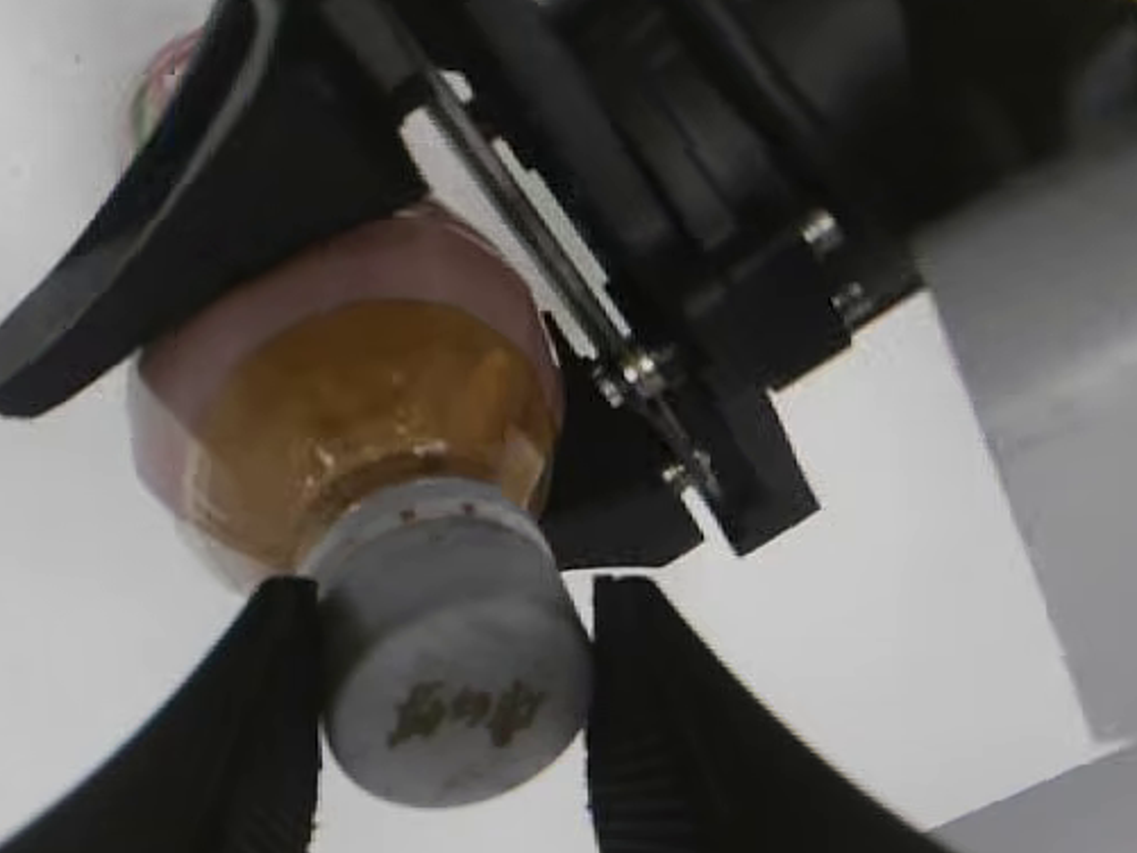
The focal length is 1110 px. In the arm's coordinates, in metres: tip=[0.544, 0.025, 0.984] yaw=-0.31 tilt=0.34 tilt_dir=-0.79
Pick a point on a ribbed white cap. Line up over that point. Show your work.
Ribbed white cap: pixel (452, 663)
Where the gripper would land: (459, 666)
Gap right in the image ≈ -0.004 m
Gap up in the image ≈ 0.013 m
Image right, in the arm's axes = (cos(yaw), sin(yaw)) = (cos(-0.31), sin(-0.31)) = (0.952, -0.305)
Image up, in the arm's axes = (-sin(yaw), cos(yaw)) = (0.305, 0.952)
Move = gap right * image right + gap up * image up = -0.004 * (0.952, -0.305) + 0.013 * (0.305, 0.952) = (0.000, 0.014) m
Goal = tip + move = (0.544, 0.025) + (0.000, 0.014) = (0.544, 0.039) m
Distance to move = sqrt(0.000^2 + 0.014^2) = 0.014 m
Lined up before the move (within 0.02 m)? 0.014 < 0.02, so yes
